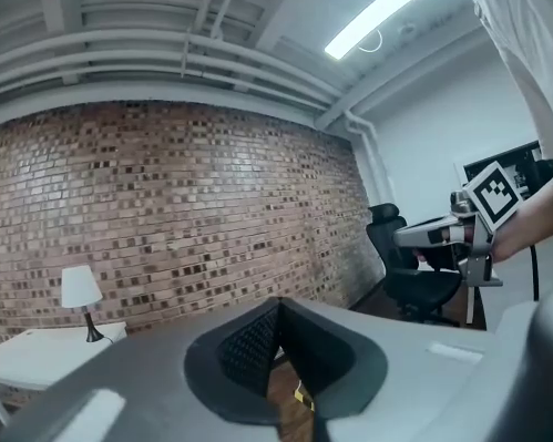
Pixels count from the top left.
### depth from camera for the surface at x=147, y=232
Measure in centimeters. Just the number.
92.5

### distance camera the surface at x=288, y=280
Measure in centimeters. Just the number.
140.9

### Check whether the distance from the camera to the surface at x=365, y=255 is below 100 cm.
no

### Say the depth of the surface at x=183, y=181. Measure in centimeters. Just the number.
109.8

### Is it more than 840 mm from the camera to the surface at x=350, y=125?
yes

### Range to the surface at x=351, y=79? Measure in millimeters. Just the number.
1798

